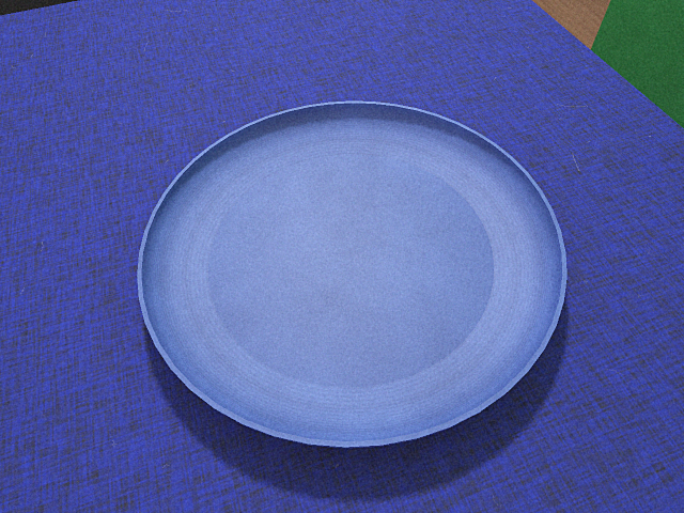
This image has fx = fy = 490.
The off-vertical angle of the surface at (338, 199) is 90°.
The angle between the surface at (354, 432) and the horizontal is 32°.
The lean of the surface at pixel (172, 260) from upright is 66°.
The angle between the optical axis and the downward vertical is 36°.
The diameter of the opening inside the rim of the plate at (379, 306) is 0.211 m.
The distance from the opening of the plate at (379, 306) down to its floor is 0.017 m.
